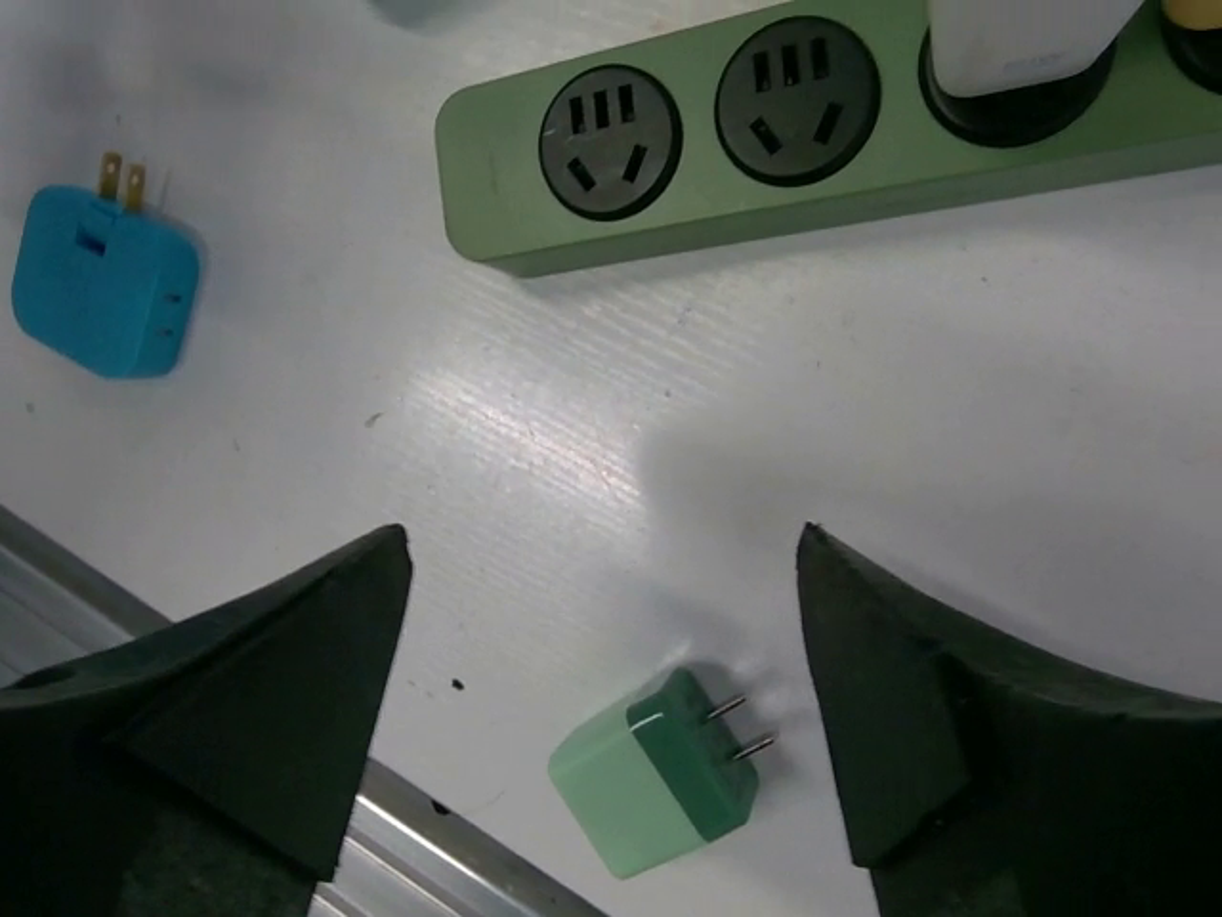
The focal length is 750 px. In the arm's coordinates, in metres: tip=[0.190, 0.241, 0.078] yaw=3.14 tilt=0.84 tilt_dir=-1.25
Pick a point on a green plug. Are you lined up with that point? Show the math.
Green plug: pixel (655, 778)
Spot straight below the gripper: (692, 499)
Error right in the picture ≈ -0.003 m
Error up in the picture ≈ -0.071 m
Picture right, in the arm's axes = (cos(yaw), sin(yaw)) = (cos(3.14), sin(3.14)) = (-1.000, 0.002)
Picture up, in the arm's axes = (-sin(yaw), cos(yaw)) = (-0.002, -1.000)
Move = error right × picture right + error up × picture up = -0.003 × (-1.000, 0.002) + (-0.071) × (-0.002, -1.000) = (0.003, 0.071) m
Goal = tip + move = (0.190, 0.241) + (0.003, 0.071) = (0.193, 0.312) m
Length of the move = √(0.003² + 0.071²) = 0.071 m
Lined up (within 0.02 m)? 0.071 ≥ 0.02, so no
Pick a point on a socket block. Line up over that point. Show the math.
Socket block: pixel (1152, 123)
Spot straight below the gripper: (692, 499)
Error right in the picture ≈ 0.101 m
Error up in the picture ≈ 0.084 m
Picture right, in the arm's axes = (cos(yaw), sin(yaw)) = (cos(3.14), sin(3.14)) = (-1.000, 0.002)
Picture up, in the arm's axes = (-sin(yaw), cos(yaw)) = (-0.002, -1.000)
Move = error right × picture right + error up × picture up = 0.101 × (-1.000, 0.002) + 0.084 × (-0.002, -1.000) = (-0.101, -0.084) m
Goal = tip + move = (0.190, 0.241) + (-0.101, -0.084) = (0.089, 0.157) m
Length of the move = √((-0.101)² + (-0.084)²) = 0.131 m
Lined up before moving (within 0.02 m)? 0.131 ≥ 0.02, so no
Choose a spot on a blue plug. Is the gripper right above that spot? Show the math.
Blue plug: pixel (107, 276)
Spot straight below the gripper: (692, 499)
Error right in the picture ≈ -0.200 m
Error up in the picture ≈ 0.071 m
Picture right, in the arm's axes = (cos(yaw), sin(yaw)) = (cos(3.14), sin(3.14)) = (-1.000, 0.002)
Picture up, in the arm's axes = (-sin(yaw), cos(yaw)) = (-0.002, -1.000)
Move = error right × picture right + error up × picture up = -0.200 × (-1.000, 0.002) + 0.071 × (-0.002, -1.000) = (0.200, -0.071) m
Goal = tip + move = (0.190, 0.241) + (0.200, -0.071) = (0.390, 0.170) m
Length of the move = √(0.200² + (-0.071)²) = 0.212 m
Lined up (within 0.02 m)? 0.212 ≥ 0.02, so no
